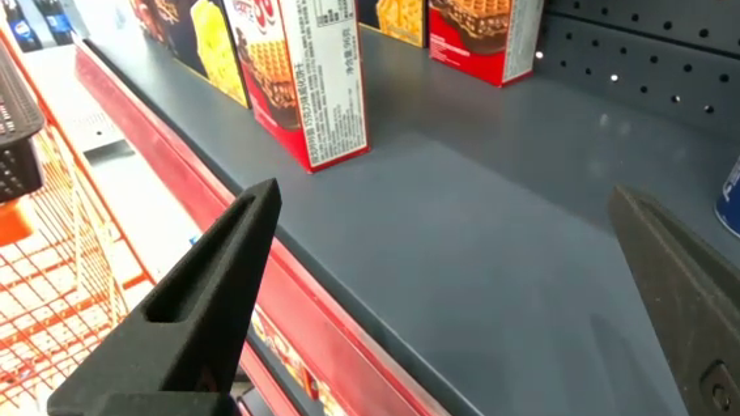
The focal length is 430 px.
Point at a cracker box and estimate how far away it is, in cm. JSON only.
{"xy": [487, 4], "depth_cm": 38.4}
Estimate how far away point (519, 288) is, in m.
0.23
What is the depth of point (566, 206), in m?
0.28
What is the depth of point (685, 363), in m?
0.09
